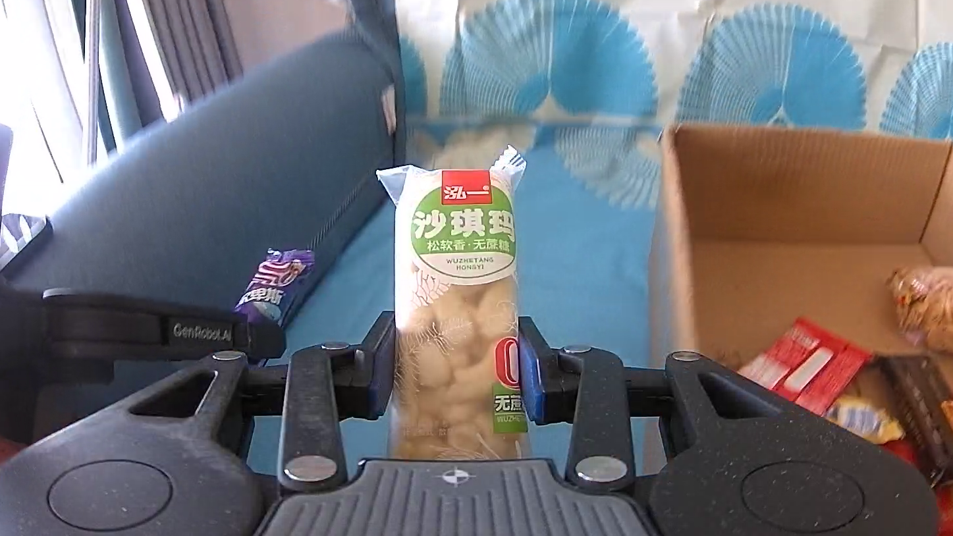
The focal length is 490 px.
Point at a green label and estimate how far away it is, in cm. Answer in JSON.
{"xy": [463, 241], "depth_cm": 13.4}
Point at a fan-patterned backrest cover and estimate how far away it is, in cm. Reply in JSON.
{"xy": [660, 18], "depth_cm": 51.3}
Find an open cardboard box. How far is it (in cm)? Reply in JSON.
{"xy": [791, 189], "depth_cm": 32.1}
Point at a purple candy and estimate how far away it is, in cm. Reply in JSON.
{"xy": [273, 283], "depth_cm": 25.7}
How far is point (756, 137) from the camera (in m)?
0.31
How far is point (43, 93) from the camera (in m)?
0.73
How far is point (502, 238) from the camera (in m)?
0.14
